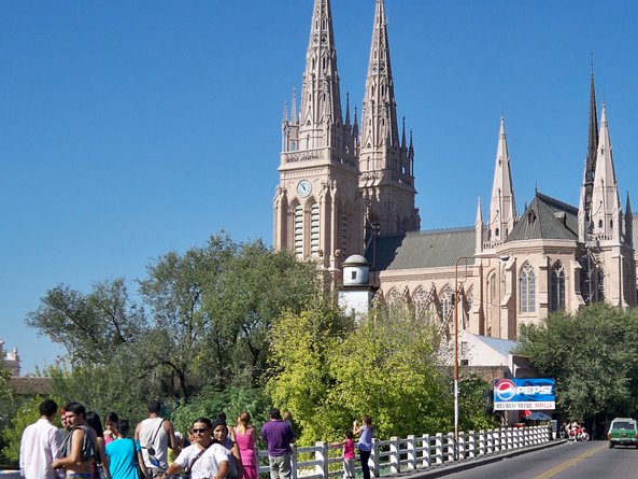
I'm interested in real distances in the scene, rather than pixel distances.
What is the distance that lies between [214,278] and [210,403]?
12549 mm

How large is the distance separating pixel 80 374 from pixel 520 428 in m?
25.0

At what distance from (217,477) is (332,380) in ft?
103

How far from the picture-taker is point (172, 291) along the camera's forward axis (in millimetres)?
66757

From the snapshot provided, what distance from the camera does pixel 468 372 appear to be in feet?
207

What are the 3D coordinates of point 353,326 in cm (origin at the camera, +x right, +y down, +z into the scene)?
(181, 457, 5325)

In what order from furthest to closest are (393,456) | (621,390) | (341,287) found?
(621,390) > (341,287) > (393,456)

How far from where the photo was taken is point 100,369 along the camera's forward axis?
2356 inches

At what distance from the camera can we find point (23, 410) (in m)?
49.6

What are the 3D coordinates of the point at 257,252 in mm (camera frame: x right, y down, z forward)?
(-4066, 882, 68153)

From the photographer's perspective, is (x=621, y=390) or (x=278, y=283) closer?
(x=278, y=283)

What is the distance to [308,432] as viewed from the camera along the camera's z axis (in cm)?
3907

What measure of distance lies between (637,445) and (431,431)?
1574cm

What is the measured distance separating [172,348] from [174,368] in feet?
5.27

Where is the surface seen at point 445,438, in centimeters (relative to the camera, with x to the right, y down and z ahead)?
(462, 725, 3667)

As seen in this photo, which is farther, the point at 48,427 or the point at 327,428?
the point at 327,428

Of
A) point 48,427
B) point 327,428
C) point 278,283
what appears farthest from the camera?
point 278,283

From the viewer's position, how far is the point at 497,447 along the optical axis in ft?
145

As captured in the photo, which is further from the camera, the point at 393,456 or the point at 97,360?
the point at 97,360

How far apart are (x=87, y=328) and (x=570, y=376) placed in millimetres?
36518

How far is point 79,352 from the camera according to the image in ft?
217

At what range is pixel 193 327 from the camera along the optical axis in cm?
6338

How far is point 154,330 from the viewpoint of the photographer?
210 feet
